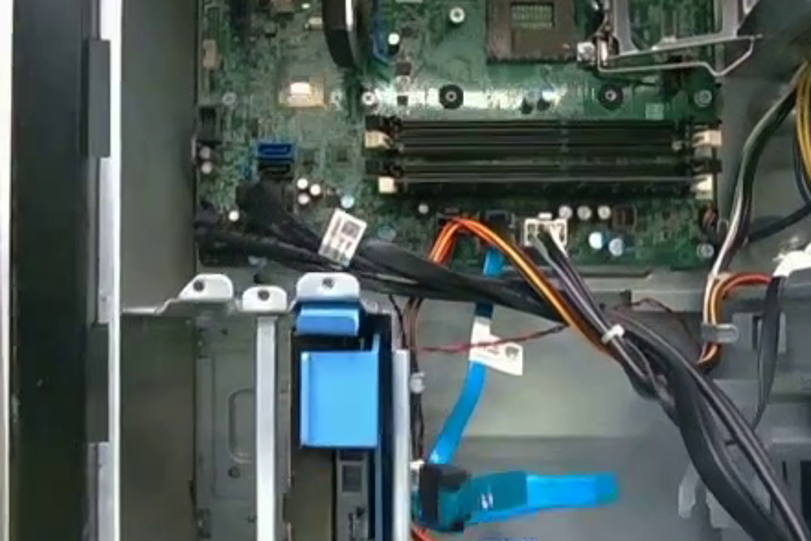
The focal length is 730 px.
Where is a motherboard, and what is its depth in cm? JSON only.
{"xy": [420, 37], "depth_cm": 34.9}
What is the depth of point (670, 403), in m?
0.28
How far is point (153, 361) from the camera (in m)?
0.30
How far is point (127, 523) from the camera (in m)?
0.25
